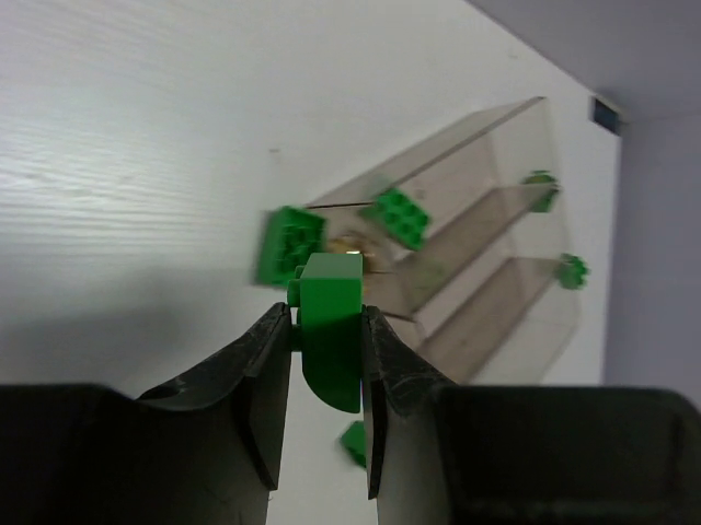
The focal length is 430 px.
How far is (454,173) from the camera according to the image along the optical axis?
15.14 inches

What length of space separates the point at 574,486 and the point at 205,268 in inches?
9.30

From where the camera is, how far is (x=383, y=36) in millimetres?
320

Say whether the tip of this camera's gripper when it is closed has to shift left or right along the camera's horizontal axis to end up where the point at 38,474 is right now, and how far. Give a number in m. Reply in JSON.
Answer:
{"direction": "left", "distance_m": 0.017}

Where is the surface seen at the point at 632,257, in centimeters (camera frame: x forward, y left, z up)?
(67.2, -45.8, 1.4)

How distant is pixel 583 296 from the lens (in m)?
0.596

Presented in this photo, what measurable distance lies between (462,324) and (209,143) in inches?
11.10

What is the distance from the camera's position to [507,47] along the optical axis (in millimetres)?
427

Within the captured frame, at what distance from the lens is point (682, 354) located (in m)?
0.623

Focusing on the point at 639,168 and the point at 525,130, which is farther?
the point at 639,168

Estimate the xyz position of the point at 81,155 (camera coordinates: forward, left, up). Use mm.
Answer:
(202, 124, 53)

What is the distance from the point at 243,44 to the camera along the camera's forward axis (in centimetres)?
25.0

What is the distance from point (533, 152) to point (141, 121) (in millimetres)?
328

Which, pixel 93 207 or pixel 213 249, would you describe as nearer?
pixel 93 207

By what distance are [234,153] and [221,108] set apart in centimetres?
2.6

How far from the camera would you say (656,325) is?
0.648m

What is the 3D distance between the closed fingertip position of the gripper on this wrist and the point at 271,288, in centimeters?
13.1

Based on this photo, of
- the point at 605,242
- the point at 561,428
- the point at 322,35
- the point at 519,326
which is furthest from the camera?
the point at 605,242

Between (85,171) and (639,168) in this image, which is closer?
(85,171)

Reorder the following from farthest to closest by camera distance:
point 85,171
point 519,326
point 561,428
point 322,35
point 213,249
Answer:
point 519,326 → point 322,35 → point 213,249 → point 85,171 → point 561,428

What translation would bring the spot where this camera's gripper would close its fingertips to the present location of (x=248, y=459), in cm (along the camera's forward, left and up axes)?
(-6.9, 1.2, -2.0)

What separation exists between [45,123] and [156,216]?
0.062m

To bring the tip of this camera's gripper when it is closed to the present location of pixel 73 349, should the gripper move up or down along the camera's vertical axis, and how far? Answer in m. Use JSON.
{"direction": "down", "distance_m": 0.023}

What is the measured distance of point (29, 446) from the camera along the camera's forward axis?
31 mm

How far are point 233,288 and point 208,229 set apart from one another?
3.8 centimetres

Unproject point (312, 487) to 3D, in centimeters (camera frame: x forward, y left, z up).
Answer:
(30.7, 2.1, -15.9)

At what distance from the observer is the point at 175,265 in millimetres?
234
